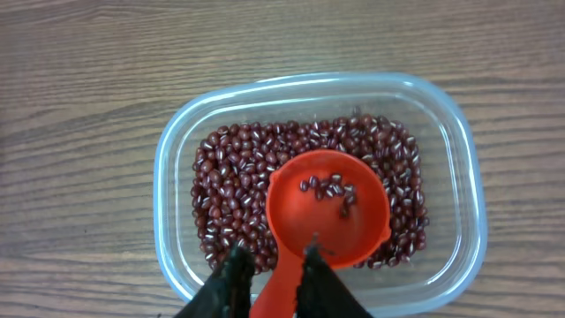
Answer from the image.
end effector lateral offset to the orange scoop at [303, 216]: 1.3 cm to the right
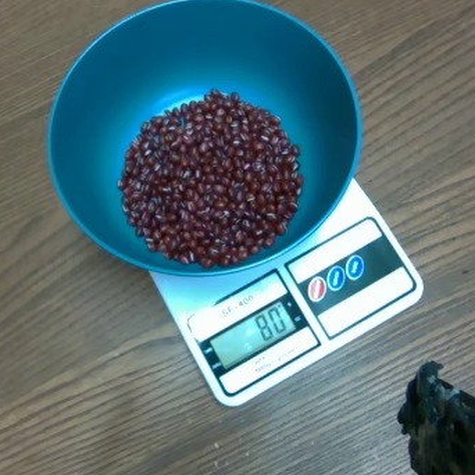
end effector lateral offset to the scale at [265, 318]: 4.4 cm to the right
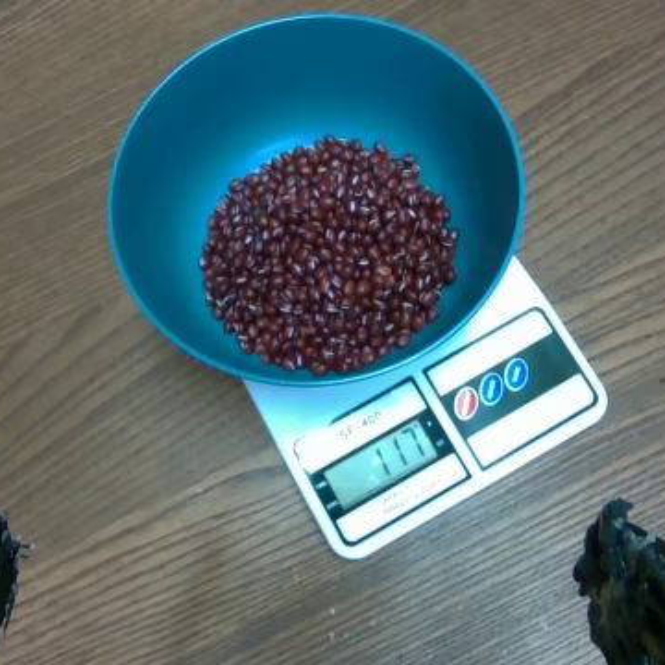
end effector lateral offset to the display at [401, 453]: 4.6 cm to the right
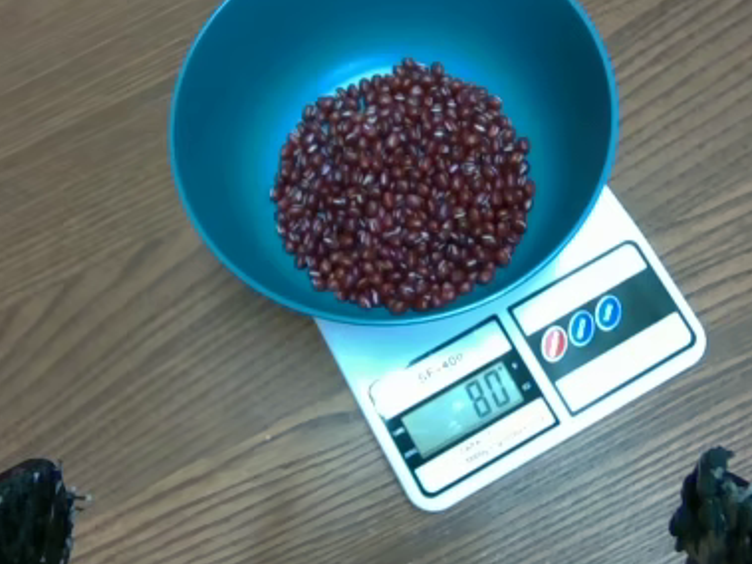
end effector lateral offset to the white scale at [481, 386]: 4.4 cm to the right
